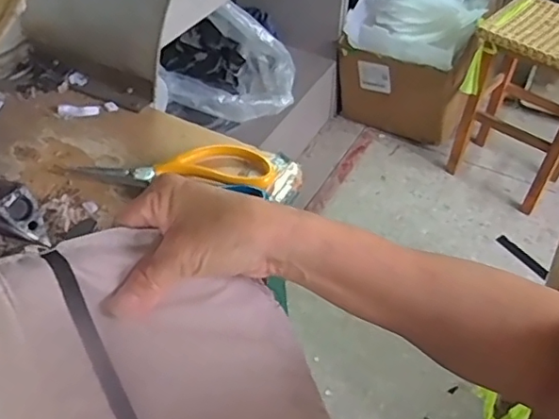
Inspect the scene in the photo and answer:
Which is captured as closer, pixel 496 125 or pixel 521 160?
pixel 496 125

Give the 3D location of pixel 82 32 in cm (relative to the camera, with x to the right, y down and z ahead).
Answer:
(-20.3, -18.3, 59.7)

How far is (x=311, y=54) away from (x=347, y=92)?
17.3 cm

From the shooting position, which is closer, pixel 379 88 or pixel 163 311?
pixel 163 311

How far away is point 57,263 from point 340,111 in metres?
1.683

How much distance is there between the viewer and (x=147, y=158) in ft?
1.779

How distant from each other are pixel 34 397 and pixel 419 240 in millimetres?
1381

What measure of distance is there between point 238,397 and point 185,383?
0.109ft

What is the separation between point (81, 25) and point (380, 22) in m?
1.305

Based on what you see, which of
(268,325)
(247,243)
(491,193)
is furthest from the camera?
(491,193)

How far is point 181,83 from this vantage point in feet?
3.979

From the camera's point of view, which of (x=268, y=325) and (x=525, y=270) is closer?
(x=268, y=325)

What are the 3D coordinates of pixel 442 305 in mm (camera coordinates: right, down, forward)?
(101, 59, 341)

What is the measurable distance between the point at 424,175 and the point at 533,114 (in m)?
0.513

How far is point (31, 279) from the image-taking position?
31.1 centimetres

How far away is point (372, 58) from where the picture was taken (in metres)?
1.695

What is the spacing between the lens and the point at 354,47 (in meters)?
1.703

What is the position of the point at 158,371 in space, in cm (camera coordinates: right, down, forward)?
(-6.8, 9.2, 32.5)

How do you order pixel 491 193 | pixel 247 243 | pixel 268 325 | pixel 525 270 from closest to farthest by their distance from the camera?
1. pixel 247 243
2. pixel 268 325
3. pixel 525 270
4. pixel 491 193

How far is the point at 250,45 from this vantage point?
51.51 inches

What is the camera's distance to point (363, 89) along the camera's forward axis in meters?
1.813

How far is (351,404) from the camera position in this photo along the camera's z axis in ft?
3.924

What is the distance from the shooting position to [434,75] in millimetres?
1632
